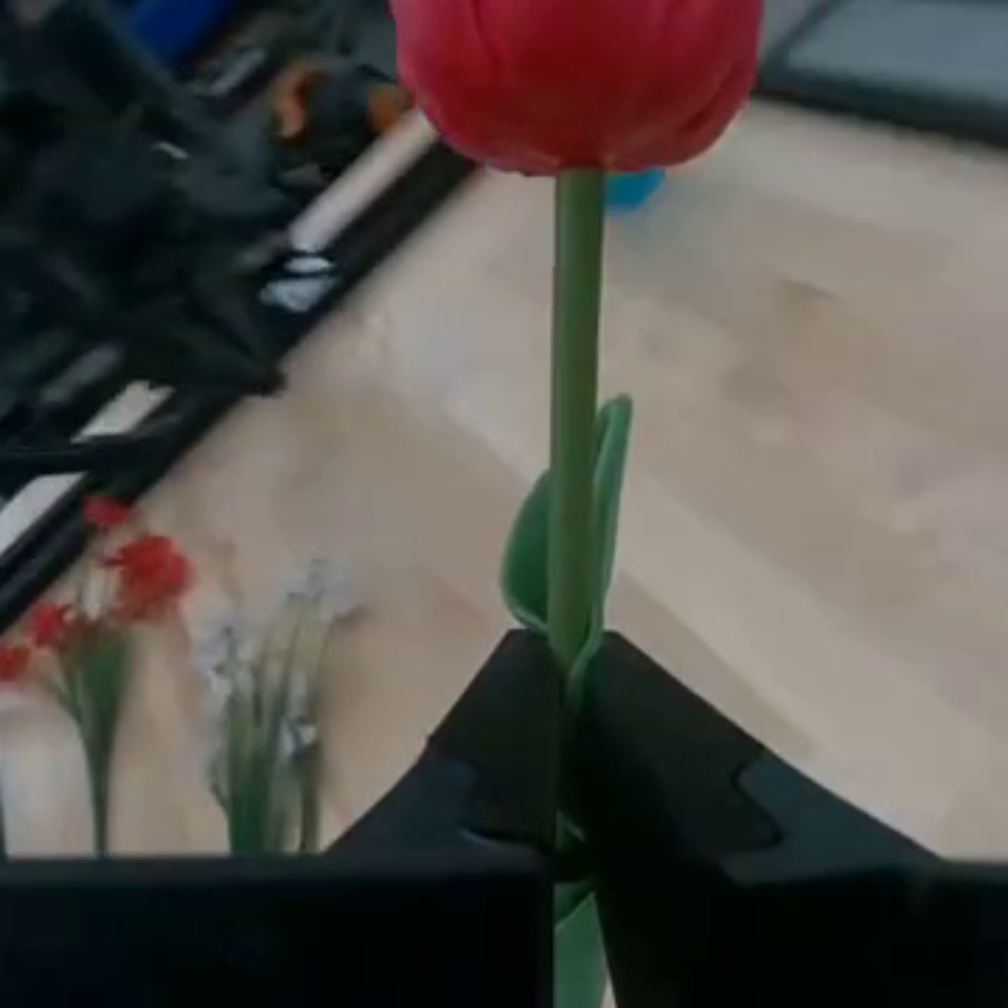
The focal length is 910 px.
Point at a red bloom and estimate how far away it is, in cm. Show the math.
Position in the image: (153, 568)
Edge pixels: (127, 543), (161, 611)
Apparent span = √((161 - 127)² + (611 - 543)²) = 76 px
Real span ≈ 5.9 cm
Depth = focal length × real span / apparent span = 910 × 5.9 / 76 = 70.6 cm
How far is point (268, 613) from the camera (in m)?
0.597
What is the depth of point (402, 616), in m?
0.531
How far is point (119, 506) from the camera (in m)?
0.701
